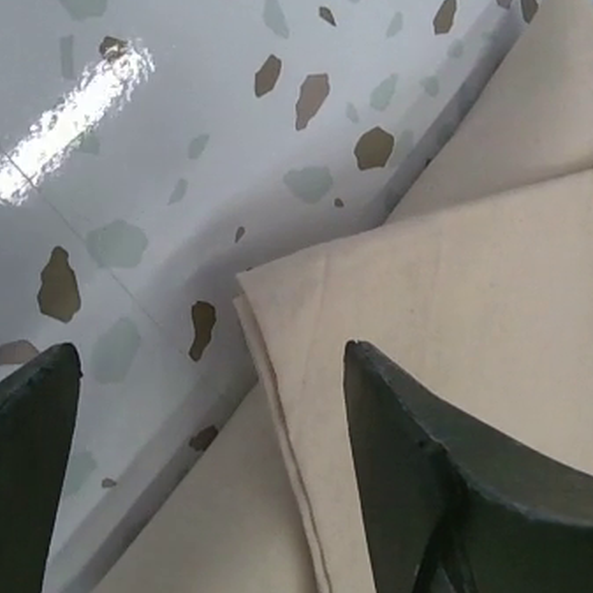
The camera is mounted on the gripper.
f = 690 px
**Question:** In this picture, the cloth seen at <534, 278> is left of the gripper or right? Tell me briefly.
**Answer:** The answer is right.

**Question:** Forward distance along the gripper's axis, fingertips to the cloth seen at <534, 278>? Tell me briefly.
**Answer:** 5.9 cm ahead.

